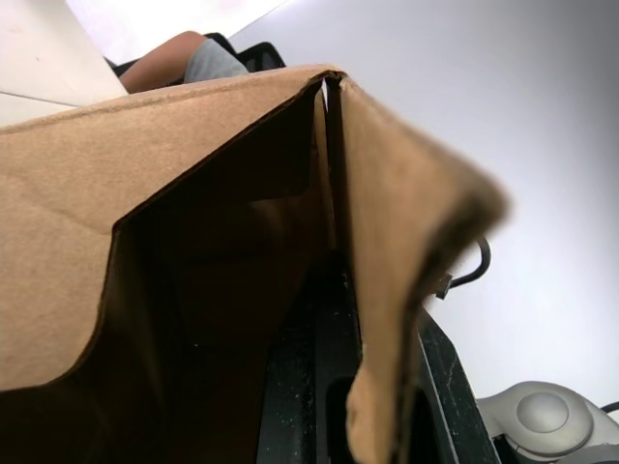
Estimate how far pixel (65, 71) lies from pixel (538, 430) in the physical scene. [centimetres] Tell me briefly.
60.2 centimetres
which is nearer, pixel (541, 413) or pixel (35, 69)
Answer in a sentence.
It looks like pixel (541, 413) is nearer.
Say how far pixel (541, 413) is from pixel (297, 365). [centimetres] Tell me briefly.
Looks like 32.5 centimetres.
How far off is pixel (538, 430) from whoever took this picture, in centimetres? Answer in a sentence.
Its depth is about 28.9 centimetres.
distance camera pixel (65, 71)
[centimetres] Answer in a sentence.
That's 44.9 centimetres.
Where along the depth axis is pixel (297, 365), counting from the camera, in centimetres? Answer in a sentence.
Its depth is about 6.1 centimetres.
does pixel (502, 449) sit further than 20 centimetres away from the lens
Yes.
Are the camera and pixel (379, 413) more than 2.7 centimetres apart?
Yes.
